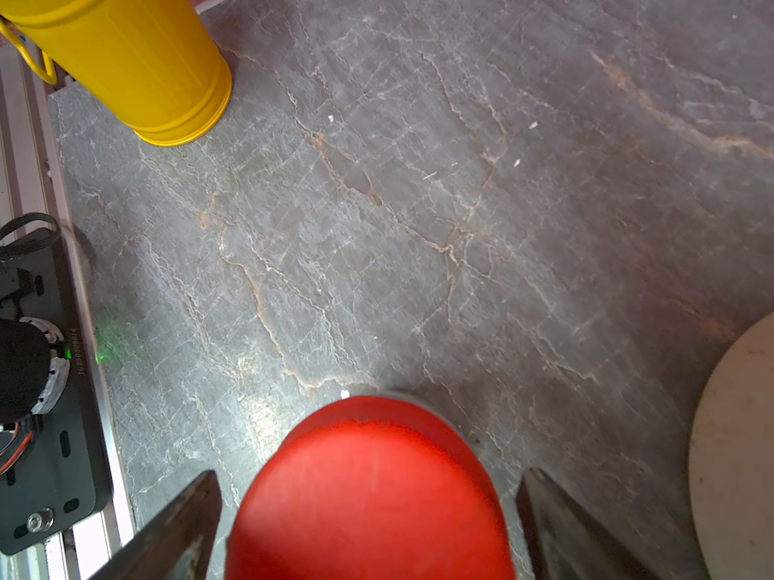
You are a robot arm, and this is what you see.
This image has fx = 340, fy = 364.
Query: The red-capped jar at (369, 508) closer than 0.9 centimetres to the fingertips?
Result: No.
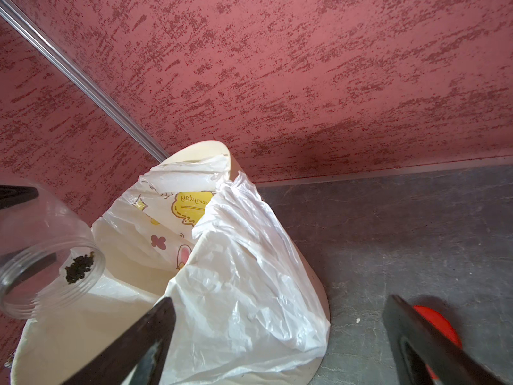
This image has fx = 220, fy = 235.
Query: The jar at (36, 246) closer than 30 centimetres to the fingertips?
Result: Yes.
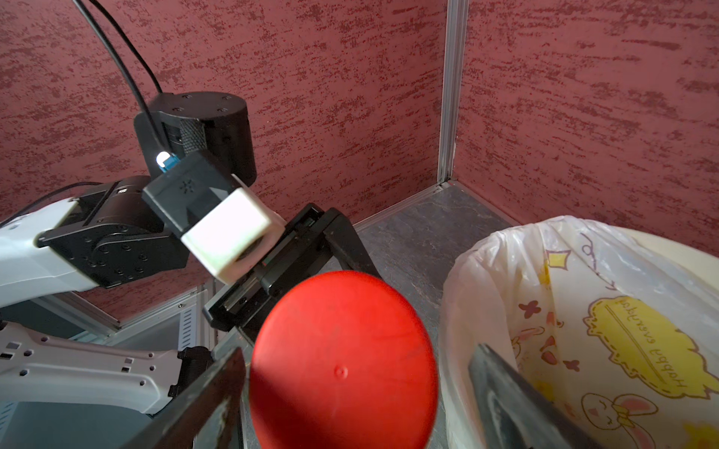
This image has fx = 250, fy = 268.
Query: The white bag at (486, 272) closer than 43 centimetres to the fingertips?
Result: Yes.
